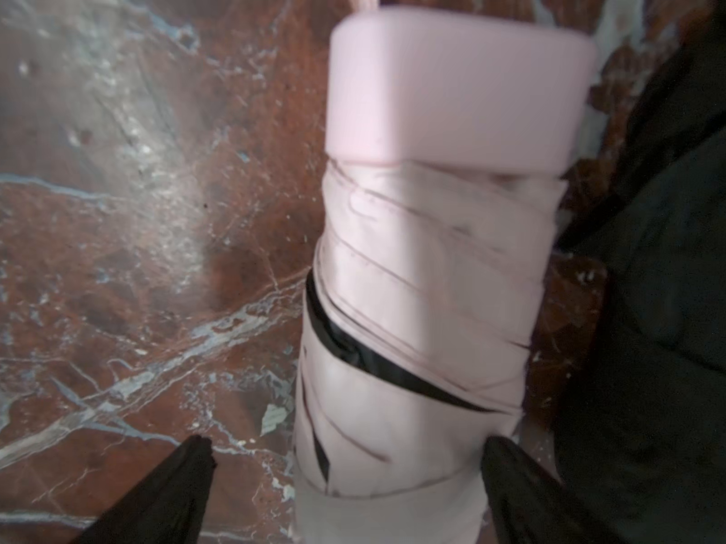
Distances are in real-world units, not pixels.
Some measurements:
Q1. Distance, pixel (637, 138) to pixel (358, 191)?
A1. 8.4 centimeters

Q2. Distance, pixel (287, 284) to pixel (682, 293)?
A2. 10.7 centimeters

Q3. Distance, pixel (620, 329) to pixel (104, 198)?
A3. 15.8 centimeters

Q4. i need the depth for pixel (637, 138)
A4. 8.9 centimeters

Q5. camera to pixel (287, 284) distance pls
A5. 9.6 centimeters

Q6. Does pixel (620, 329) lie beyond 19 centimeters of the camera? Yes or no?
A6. no

